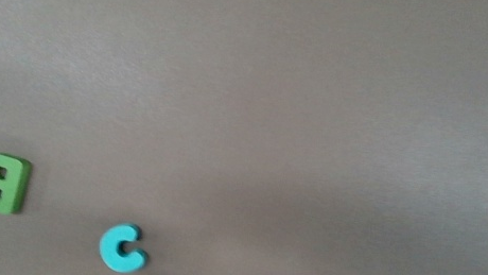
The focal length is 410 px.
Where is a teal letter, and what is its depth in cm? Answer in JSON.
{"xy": [123, 262], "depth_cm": 21.9}
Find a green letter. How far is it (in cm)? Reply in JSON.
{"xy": [3, 174], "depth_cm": 22.7}
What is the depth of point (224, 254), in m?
0.22
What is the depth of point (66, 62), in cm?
22.2
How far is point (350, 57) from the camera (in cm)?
21.3
